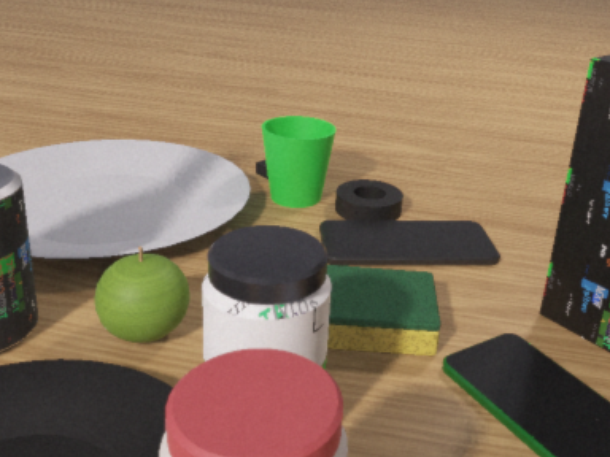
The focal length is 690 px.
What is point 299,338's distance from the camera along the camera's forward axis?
351mm

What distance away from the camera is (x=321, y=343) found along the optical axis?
0.37 meters

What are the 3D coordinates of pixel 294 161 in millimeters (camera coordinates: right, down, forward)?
(-9, -64, 655)

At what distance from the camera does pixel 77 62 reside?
1148 millimetres

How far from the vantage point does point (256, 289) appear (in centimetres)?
33.6

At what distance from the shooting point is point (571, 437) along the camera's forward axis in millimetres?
401

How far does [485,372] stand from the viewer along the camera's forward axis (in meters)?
0.45

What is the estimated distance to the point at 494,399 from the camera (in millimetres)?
429

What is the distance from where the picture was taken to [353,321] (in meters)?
0.47

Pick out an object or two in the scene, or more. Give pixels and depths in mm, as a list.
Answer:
- phone (567, 424): 410 mm

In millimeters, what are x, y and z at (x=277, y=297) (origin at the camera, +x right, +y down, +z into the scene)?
(-13, 33, 338)

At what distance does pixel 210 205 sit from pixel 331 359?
240mm
